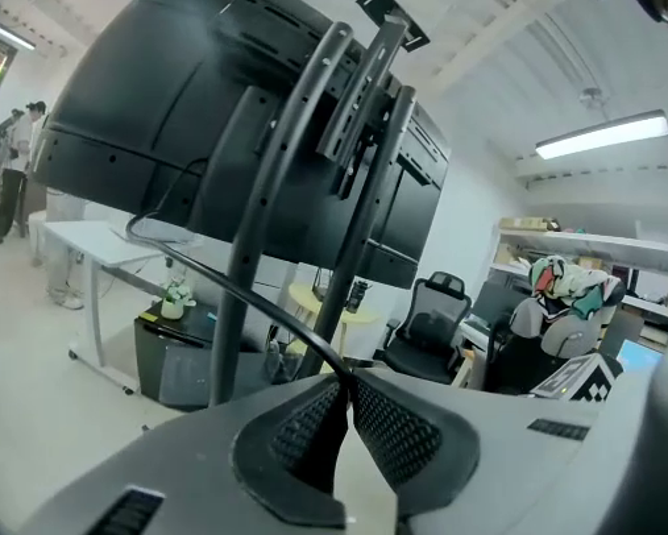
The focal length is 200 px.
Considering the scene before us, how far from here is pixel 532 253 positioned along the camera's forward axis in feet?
6.466

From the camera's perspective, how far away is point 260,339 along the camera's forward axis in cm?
129.5

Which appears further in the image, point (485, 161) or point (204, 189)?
point (485, 161)

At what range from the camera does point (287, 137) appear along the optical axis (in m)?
0.288

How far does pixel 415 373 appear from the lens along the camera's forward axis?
1.215 meters

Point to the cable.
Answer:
(198,265)

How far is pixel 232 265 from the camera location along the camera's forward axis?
1.016 ft

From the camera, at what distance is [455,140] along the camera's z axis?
1690mm

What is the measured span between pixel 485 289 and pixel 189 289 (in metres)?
2.540

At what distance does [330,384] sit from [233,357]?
0.342 m

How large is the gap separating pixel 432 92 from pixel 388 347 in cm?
252.5

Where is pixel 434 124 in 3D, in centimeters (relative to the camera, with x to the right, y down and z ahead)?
(41.9, -61.8, 68.0)

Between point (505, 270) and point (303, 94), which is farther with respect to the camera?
point (505, 270)

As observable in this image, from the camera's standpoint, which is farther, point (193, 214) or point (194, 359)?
point (194, 359)

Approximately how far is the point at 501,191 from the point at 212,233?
3118mm

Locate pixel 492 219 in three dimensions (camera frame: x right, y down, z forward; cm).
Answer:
(200.2, -62.0, 205.8)

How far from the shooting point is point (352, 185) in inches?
18.89

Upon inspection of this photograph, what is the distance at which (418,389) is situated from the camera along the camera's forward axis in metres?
0.073
